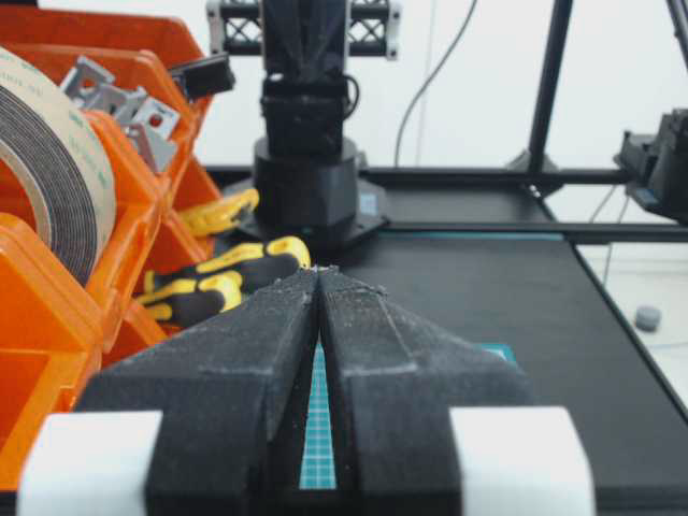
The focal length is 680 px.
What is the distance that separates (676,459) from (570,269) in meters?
0.32

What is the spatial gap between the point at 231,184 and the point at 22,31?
59.1cm

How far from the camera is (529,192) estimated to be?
1.05 m

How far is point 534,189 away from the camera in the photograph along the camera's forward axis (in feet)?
3.60

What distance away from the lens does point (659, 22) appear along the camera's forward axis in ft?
7.32

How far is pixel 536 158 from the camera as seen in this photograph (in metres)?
1.13

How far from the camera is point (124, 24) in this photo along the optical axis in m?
0.53

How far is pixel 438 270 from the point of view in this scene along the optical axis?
2.672ft

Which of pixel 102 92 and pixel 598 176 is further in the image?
pixel 598 176

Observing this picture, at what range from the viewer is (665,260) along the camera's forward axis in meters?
3.02

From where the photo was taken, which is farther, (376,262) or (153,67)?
(376,262)

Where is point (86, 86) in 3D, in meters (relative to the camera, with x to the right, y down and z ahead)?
(-0.142, -0.097, 0.395)

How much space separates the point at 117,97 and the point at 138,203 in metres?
0.07

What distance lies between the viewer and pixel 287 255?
17.35 inches

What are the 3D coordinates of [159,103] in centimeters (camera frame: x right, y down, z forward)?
(-10.6, -9.3, 42.3)

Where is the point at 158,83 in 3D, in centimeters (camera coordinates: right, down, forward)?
(-10.7, -10.6, 42.4)

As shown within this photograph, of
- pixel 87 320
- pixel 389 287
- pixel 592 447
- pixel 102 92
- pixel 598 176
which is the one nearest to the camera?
pixel 87 320

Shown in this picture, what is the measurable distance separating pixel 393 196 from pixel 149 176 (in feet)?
2.31

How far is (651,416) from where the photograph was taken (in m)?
0.59

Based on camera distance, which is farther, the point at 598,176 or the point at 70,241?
the point at 598,176

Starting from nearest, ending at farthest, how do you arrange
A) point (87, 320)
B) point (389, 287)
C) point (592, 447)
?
point (87, 320), point (592, 447), point (389, 287)

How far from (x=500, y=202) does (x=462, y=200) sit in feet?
0.19

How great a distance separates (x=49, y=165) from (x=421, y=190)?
0.83 meters
